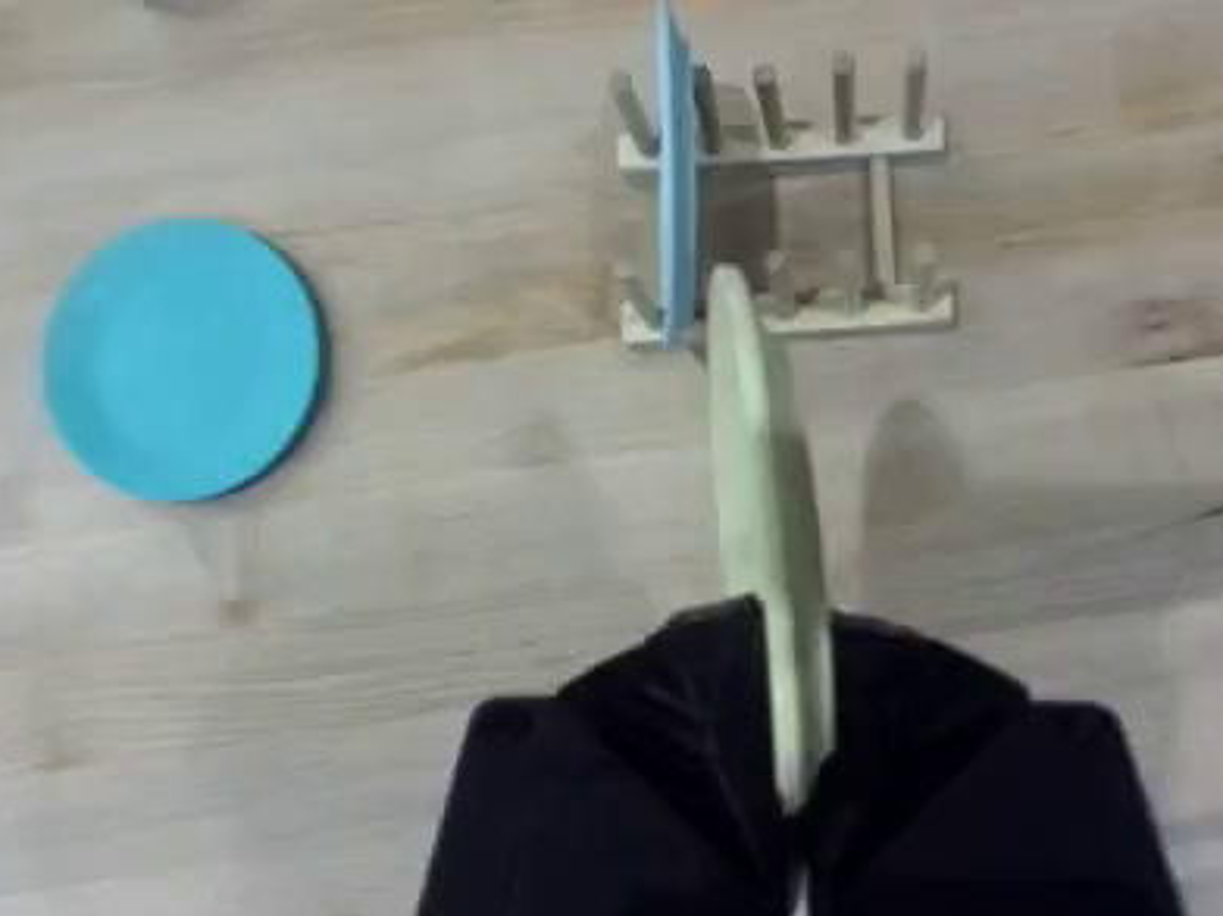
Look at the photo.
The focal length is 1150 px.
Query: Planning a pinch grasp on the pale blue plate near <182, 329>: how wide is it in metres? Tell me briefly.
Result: Somewhere near 0.114 metres.
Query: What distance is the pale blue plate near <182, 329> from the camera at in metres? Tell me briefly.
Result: It's roughly 0.460 metres from the lens.
